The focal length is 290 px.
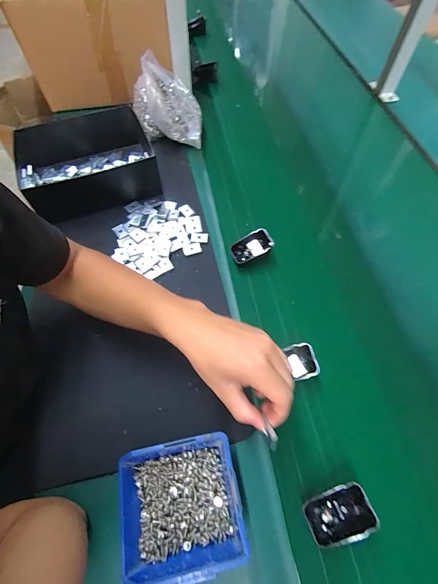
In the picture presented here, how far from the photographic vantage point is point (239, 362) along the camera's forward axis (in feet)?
0.87

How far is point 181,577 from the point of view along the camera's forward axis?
264mm

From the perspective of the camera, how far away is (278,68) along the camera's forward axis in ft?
4.39

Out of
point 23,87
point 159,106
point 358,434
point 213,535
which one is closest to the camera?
point 213,535

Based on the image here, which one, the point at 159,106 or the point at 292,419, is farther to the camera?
the point at 159,106

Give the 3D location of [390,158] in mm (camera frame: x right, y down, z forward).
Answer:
(469, -364, 798)

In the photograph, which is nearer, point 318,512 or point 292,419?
point 318,512

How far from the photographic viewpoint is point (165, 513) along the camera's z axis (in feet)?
1.04

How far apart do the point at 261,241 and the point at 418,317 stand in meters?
0.28

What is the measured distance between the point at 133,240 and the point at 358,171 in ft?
2.25

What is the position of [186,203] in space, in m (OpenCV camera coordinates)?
(-0.064, -0.173, 0.573)

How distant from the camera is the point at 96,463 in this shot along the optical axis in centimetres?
34.9

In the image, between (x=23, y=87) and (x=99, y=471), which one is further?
(x=23, y=87)

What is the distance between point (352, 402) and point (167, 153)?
0.61 metres

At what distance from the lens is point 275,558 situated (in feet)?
1.03

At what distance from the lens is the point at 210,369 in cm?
28.1

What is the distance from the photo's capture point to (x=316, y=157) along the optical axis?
35.61 inches

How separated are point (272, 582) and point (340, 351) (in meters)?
0.28

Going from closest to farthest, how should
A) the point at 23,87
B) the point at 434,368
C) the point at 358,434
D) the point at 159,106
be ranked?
the point at 358,434
the point at 434,368
the point at 159,106
the point at 23,87

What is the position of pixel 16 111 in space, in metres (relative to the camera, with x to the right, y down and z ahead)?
(-0.849, -0.757, 1.224)

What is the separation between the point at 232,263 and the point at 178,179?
0.25 m

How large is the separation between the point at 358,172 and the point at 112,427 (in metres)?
0.87

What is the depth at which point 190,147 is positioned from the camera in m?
0.66
